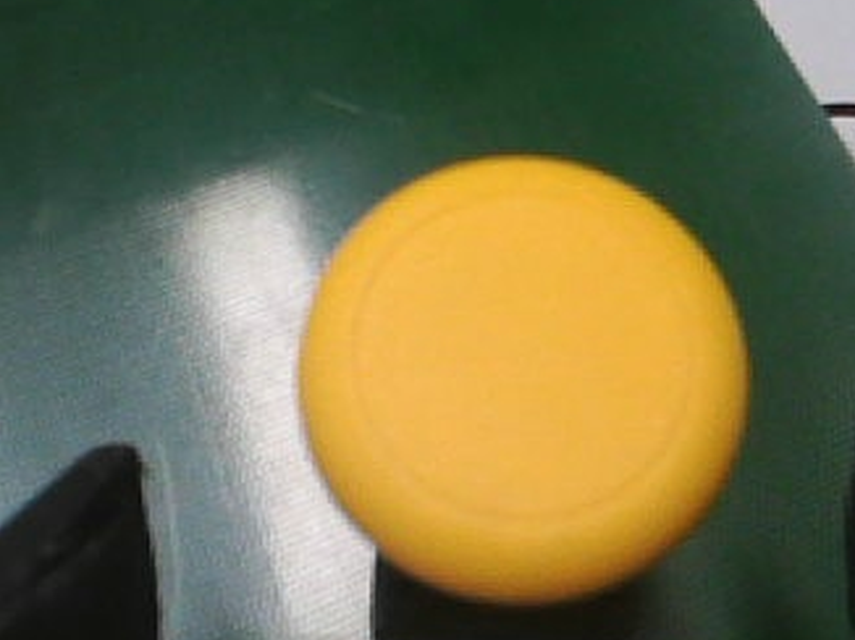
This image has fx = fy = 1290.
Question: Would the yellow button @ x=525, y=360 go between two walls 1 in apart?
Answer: No.

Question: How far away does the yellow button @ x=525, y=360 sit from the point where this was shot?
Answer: Approx. 110 mm.

